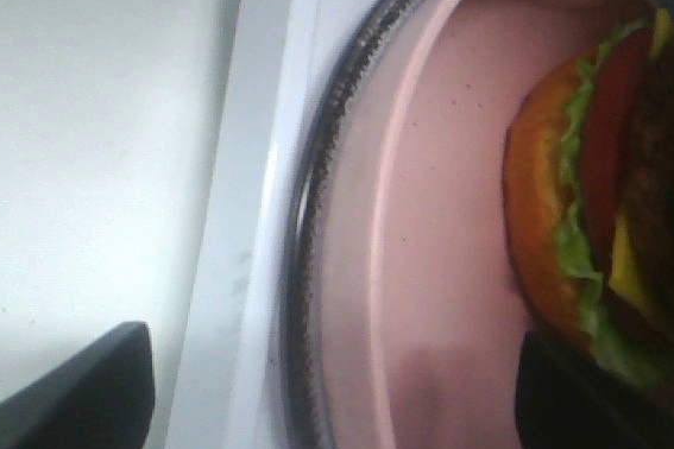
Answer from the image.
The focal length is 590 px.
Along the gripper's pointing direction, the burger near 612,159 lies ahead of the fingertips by 2.0 inches.
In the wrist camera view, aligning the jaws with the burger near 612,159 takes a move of 2.8 inches to the right and 1.2 inches up.
